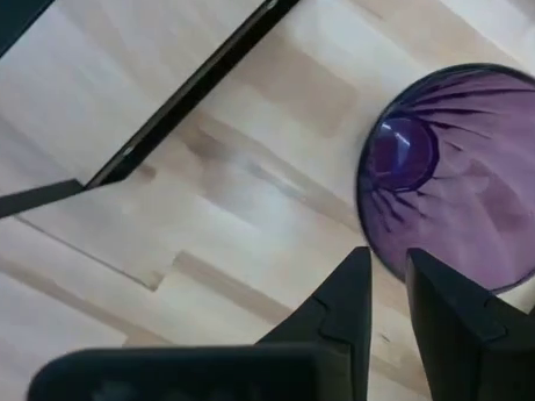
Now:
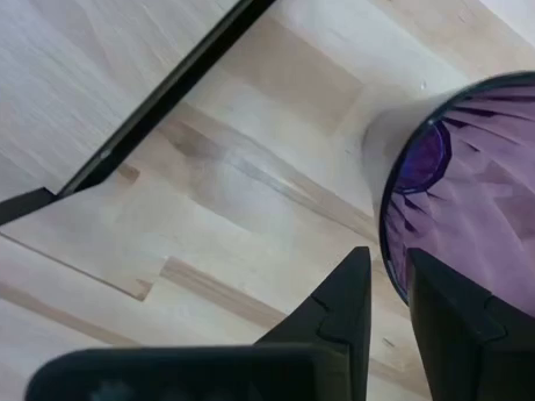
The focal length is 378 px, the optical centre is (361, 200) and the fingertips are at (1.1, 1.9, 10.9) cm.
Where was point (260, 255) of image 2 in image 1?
[265, 250]
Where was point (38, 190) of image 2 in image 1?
[69, 181]
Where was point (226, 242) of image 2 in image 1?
[234, 237]
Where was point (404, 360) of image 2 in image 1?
[400, 356]
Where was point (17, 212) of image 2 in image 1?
[43, 199]
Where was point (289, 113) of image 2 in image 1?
[291, 118]
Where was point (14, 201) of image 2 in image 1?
[44, 189]
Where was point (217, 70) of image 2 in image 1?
[229, 79]
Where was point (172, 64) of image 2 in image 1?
[188, 71]
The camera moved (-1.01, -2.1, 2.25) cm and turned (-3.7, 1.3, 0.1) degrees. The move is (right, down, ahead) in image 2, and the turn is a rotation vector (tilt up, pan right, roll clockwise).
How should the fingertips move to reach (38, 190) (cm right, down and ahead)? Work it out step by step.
In image 1: (69, 181)
Lens distortion: small
Corrected for the turn = (69, 181) rotated by (3.7, -1.3, -0.1) degrees = (53, 156)
Disparity in y = 156 - 190 = -34 px
Pixels from centre = 156 - 200 = -44 px
Depth = (focal length × move down - pixels from centre × move ahead) / disparity = (378 × (-2.1) - (-44) × 2.25) / (-34) = (-793.8 - (-99)) / (-34) = -694.8 / (-34) = 20.4 cm
Right of the camera ≈ -17.7 cm
Down from the camera ≈ -0.6 cm
From the fingertips = (right, down, depth) - fingertips = (-17.7, -0.6, 20.4) - (1.1, 1.9, 10.9) = (-18.8, -2.5, 9.5) cm
Between the fingers? no
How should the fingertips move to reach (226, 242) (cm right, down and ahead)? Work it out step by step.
In image 1: (234, 237)
Lens distortion: small
Corrected for the turn = (234, 237) rotated by (3.7, -1.3, -0.1) degrees = (225, 213)
Disparity in y = 213 - 242 = -29 px
Pixels from centre = 213 - 200 = 13 px
Depth = (focal length × move down - pixels from centre × move ahead) / disparity = (378 × (-2.1) - 13 × 2.25) / (-29) = (-793.8 - 29.25) / (-29) = -823.05 / (-29) = 28.4 cm
Right of the camera = (x - centre x) × depth / focal length = (226 - 361) × 28.4 / 378 = -10.1 cm
Down from the camera = (y - centre y) × depth / focal length = (242 - 200) × 28.4 / 378 = 3.2 cm
From the fingertips = (right, down, depth) - fingertips = (-10.1, 3.2, 28.4) - (1.1, 1.9, 10.9) = (-11.2, 1.3, 17.5) cm
Between the fingers? no
